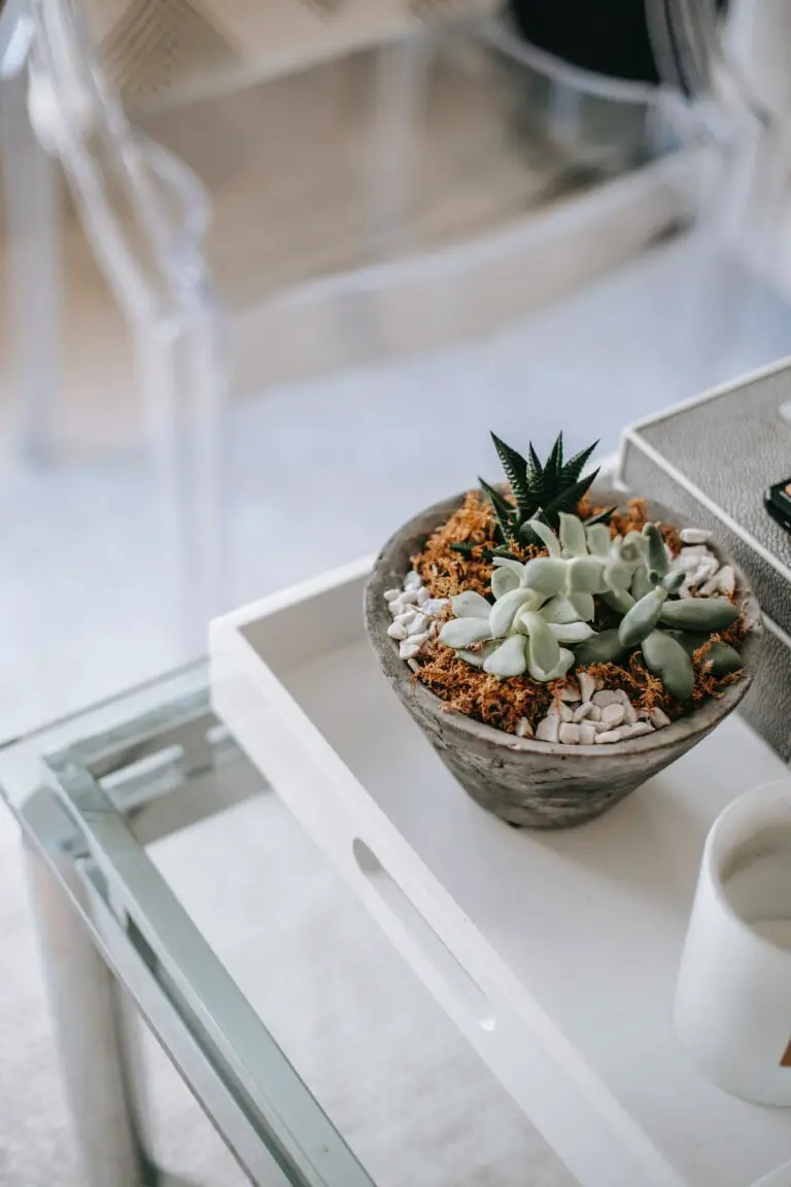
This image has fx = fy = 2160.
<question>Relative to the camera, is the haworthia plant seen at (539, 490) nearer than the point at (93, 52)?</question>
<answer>Yes.</answer>
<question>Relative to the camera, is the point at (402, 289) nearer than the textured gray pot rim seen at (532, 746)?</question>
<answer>No.</answer>
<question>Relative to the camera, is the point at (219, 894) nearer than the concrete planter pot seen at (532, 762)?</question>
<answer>No.</answer>
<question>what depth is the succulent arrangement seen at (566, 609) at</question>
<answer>0.971 metres.</answer>
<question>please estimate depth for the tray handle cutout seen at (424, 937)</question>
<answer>1.058 metres.</answer>
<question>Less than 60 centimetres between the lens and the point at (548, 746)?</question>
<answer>No.</answer>
